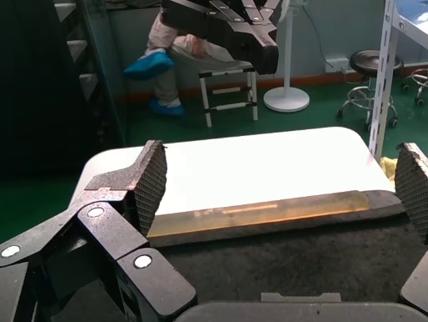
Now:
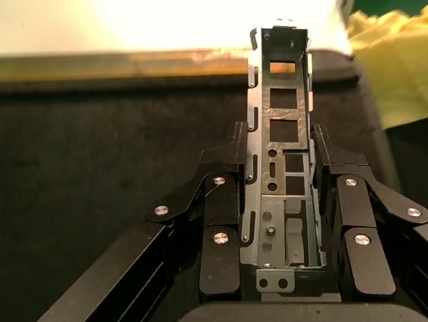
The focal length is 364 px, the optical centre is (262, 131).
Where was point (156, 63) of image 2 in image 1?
[246, 214]
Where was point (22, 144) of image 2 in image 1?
hidden
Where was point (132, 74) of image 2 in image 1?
[228, 225]
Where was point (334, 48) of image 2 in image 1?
[383, 188]
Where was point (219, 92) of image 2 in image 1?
[303, 234]
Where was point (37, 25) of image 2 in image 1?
hidden
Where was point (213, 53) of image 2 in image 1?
[292, 202]
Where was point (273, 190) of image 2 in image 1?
out of view
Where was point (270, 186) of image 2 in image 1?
out of view
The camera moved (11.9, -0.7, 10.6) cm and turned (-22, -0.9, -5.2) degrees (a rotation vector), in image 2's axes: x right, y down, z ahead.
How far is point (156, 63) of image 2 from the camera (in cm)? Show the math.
Same point in image 1: (246, 214)
Lens distortion: small
With the camera's turn undone = (246, 214) rotated by (22, 0.9, 5.2) degrees = (251, 71)
Shift in x = 251 − 156 = 95 px
Pixels from centre = 251 − 262 = -11 px
Depth = (focal length × move right − pixels from centre × move ahead) ÷ shift = (364 × 11.9 − (-11) × 10.6) ÷ 95 = (4331.6 − (-116.6)) ÷ 95 = 4448.2 ÷ 95 = 46.8 cm
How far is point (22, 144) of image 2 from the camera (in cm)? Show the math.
Same point in image 1: hidden, so can't triangulate
Depth by eye ≈ 39.0 cm
